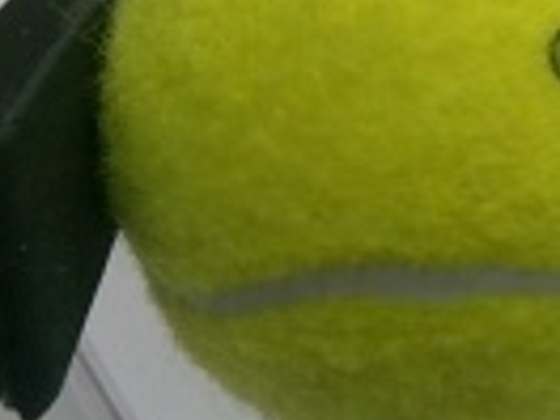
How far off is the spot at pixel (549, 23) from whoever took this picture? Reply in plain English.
Looking through the camera, the spot at pixel (549, 23) is about 0.073 meters away.

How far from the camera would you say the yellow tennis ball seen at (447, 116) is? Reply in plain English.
The scene depth at the yellow tennis ball seen at (447, 116) is 0.074 meters.

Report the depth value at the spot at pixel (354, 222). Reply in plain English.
From the viewpoint of this photo, the spot at pixel (354, 222) is 0.078 meters away.

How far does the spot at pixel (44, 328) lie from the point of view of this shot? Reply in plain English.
The spot at pixel (44, 328) appears at a camera distance of 0.088 meters.

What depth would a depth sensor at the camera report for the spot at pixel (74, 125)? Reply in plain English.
Measured from the camera, the spot at pixel (74, 125) is 0.093 meters away.

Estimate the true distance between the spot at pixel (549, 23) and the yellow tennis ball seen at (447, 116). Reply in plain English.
The distance of the spot at pixel (549, 23) from the yellow tennis ball seen at (447, 116) is about 0.011 meters.

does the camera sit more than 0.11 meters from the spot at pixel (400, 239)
no

